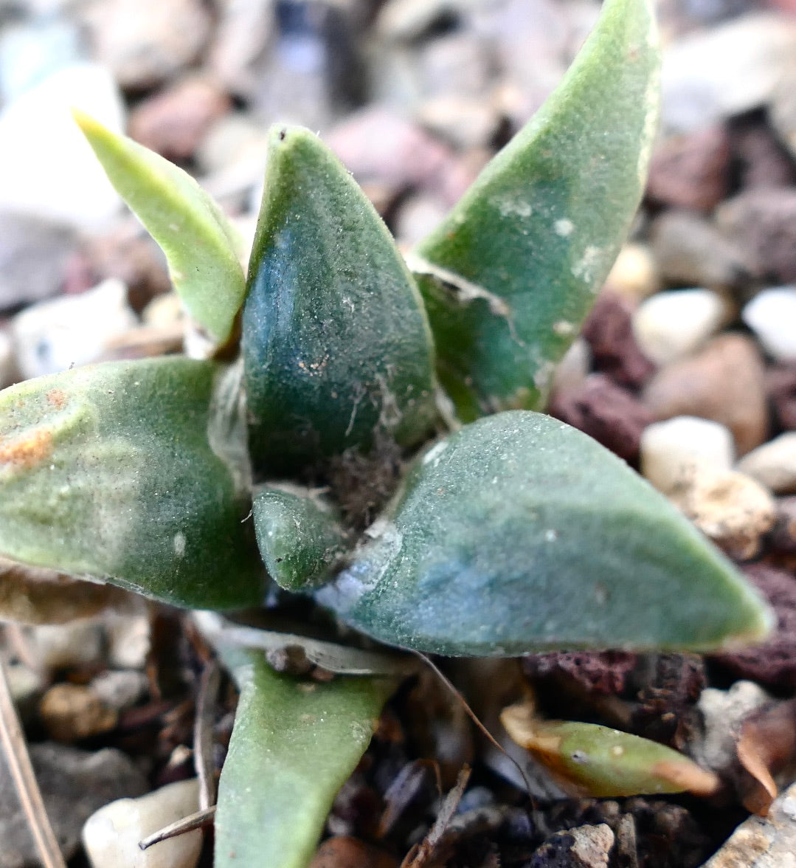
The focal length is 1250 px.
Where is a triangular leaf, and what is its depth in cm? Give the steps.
Pixel: (538, 553)
Opposite edges: (369, 536), (760, 601)
Apparent size = sqrt((760 - 369)**2 + (601 - 536)**2) = 396 px
Real size ~ 2.0 cm
Depth = focal length * real size / apparent size = 1250 * 2.0 / 396 = 6.3 cm
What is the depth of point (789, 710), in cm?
7.6
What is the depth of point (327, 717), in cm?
7.0
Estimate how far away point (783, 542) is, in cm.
8.3
